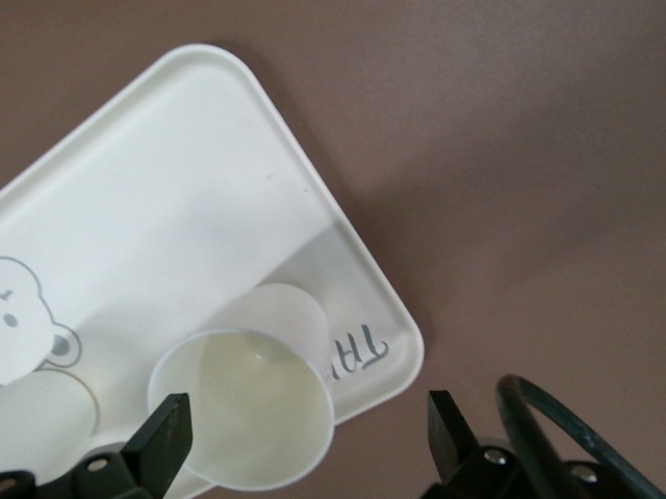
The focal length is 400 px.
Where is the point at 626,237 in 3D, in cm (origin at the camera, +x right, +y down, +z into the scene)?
(15.8, -0.7, 21.6)

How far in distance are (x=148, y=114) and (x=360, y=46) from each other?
117 mm

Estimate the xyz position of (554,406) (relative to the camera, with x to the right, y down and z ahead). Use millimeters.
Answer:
(84, 60, 153)

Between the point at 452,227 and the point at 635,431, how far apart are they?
0.569ft

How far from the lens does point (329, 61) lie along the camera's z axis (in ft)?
0.673

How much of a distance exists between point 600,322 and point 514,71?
148mm

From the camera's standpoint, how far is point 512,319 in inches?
9.15

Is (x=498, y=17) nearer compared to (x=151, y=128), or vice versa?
(x=498, y=17)

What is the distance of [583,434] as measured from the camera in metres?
0.152

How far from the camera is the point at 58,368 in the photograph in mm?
261

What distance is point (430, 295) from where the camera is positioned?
0.233m

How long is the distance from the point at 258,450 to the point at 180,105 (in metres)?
0.176

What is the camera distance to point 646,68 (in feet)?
0.640

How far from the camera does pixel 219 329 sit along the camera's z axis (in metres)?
0.167

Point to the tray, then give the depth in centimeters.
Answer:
[156, 208], 22.8 centimeters

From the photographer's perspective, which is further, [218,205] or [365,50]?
[218,205]

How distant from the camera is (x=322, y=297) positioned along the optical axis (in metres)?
0.235
